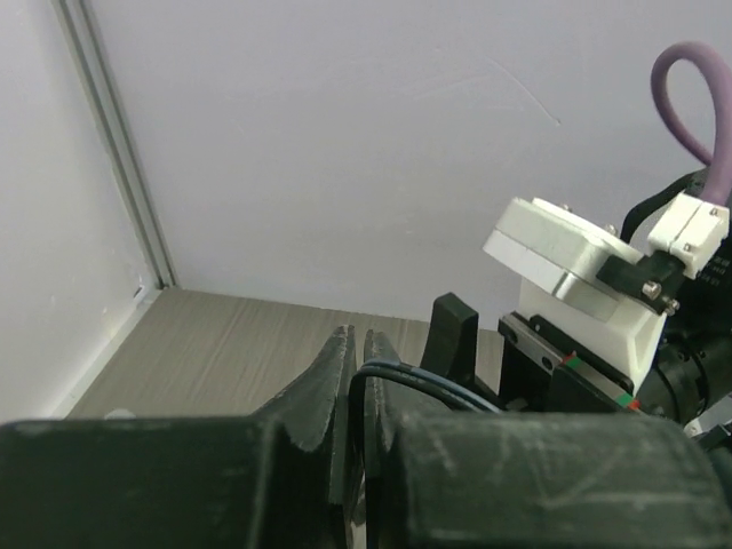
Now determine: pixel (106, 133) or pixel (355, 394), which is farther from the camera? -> Pixel (106, 133) is deeper.
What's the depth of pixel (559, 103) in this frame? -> Somewhere near 564 mm.
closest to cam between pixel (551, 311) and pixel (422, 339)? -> Pixel (551, 311) is closest.
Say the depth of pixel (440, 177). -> The camera is 649 mm from pixel (440, 177).
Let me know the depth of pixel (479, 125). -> Around 597 mm.
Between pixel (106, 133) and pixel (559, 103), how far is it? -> About 594 mm.
